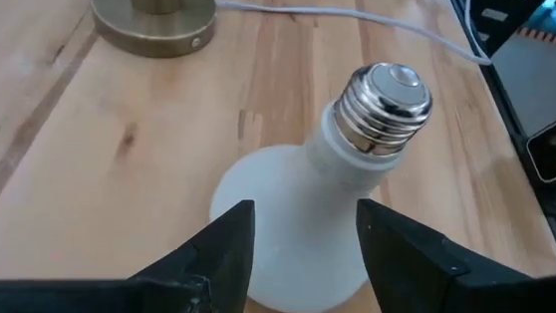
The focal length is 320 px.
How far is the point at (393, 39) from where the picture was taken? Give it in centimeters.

The depth is 34.5 centimeters.

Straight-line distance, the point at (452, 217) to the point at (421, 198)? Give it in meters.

That's roughly 0.026 meters.

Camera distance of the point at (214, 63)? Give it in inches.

Somewhere near 10.3 inches.

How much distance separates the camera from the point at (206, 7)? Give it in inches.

Roughly 10.6 inches from the viewpoint.

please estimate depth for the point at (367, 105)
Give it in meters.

Roughly 0.095 meters from the viewpoint.

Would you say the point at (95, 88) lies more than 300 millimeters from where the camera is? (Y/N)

N

